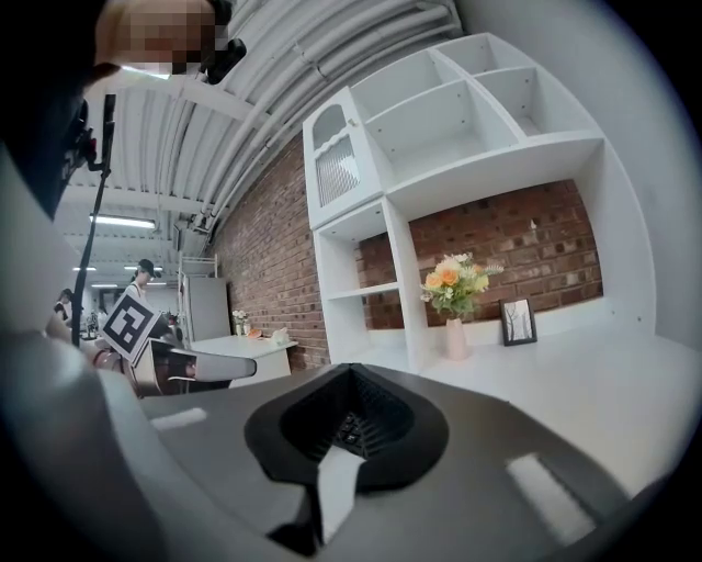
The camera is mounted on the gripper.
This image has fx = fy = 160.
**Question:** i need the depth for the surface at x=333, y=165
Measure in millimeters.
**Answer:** The surface at x=333, y=165 sits about 512 millimeters away.

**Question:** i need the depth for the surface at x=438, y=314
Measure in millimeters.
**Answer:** The surface at x=438, y=314 sits about 619 millimeters away.

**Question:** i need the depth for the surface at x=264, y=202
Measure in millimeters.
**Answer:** The surface at x=264, y=202 sits about 1433 millimeters away.

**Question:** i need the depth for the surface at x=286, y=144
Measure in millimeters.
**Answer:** The surface at x=286, y=144 sits about 1283 millimeters away.

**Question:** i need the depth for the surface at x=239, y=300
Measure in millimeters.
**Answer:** The surface at x=239, y=300 sits about 1764 millimeters away.

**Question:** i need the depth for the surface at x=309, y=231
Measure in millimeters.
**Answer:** The surface at x=309, y=231 sits about 1040 millimeters away.

